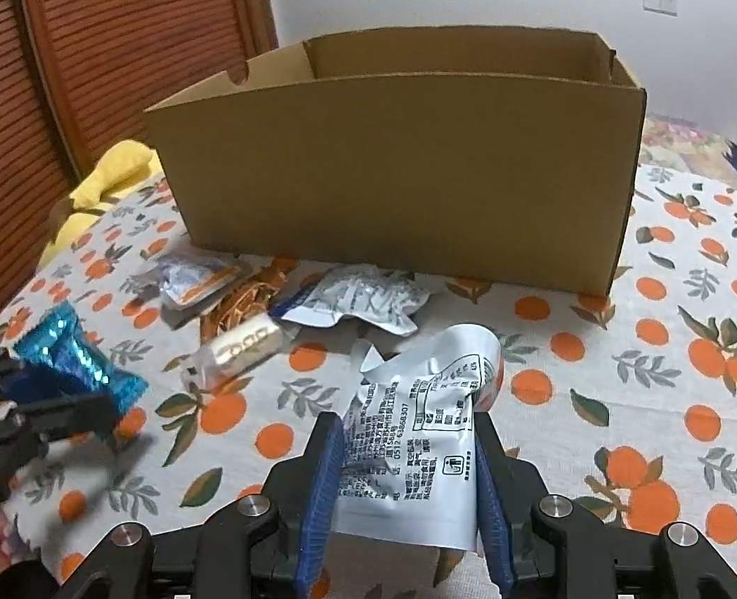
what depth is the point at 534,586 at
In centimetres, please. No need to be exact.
Approximately 6 cm.

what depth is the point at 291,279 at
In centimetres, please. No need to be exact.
Approximately 28 cm.

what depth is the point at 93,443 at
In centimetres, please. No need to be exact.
Approximately 20 cm.

